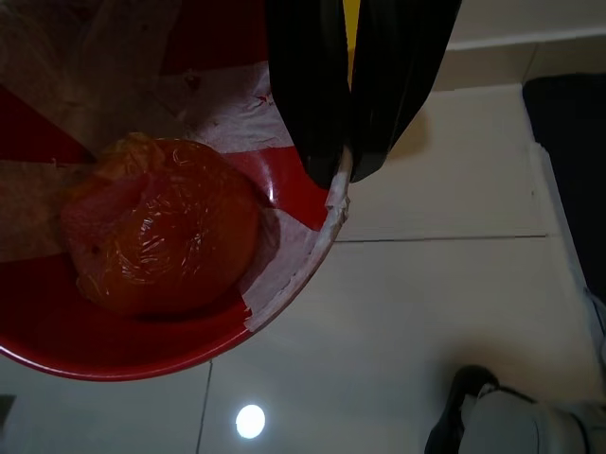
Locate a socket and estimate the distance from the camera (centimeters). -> Not in view
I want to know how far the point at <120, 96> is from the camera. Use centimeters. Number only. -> 15.7
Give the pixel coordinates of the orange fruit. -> <161, 237>
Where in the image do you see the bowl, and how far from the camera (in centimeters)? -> <124, 312>, 12.6 cm
